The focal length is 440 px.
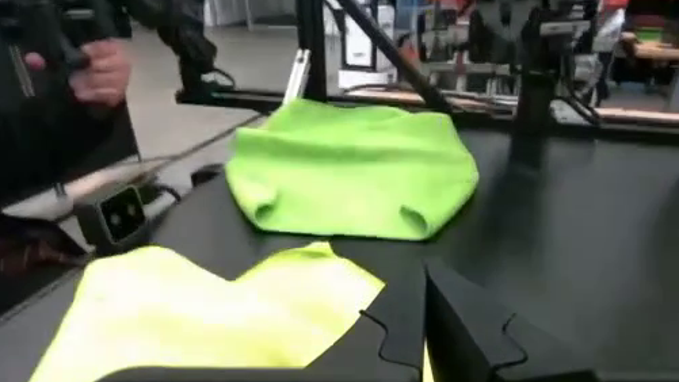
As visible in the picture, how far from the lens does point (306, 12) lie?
67.9 cm

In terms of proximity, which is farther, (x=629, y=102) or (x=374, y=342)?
(x=629, y=102)

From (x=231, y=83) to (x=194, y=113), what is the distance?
9.485 feet

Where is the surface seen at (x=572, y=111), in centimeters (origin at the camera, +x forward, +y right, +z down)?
(62.2, 34.6, -11.8)

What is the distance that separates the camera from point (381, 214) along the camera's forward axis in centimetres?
42.2

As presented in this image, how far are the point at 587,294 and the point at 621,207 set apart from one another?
0.538 feet

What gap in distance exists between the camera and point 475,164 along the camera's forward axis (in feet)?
1.691

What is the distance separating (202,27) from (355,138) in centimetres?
37.4

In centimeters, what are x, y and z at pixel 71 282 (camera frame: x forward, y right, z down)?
(35.1, -20.5, 7.0)

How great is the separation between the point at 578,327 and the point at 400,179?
25.1 cm

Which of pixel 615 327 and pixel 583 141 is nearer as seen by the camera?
pixel 615 327

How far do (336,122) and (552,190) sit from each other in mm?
317

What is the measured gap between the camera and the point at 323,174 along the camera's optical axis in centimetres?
50.6

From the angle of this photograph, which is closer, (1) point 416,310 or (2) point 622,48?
(1) point 416,310

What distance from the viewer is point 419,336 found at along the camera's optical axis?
2.56 inches

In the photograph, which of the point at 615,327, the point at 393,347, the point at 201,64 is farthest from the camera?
the point at 201,64

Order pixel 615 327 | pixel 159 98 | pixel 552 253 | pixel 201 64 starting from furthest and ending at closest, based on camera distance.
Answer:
1. pixel 159 98
2. pixel 201 64
3. pixel 552 253
4. pixel 615 327

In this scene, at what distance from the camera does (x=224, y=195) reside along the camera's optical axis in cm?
47.9

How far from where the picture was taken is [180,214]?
447 mm

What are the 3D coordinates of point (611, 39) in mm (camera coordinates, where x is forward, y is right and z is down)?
(1736, 1140, -634)

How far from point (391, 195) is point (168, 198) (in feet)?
0.758

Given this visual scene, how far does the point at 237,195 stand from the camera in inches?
17.83

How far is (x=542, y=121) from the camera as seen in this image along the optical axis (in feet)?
2.039
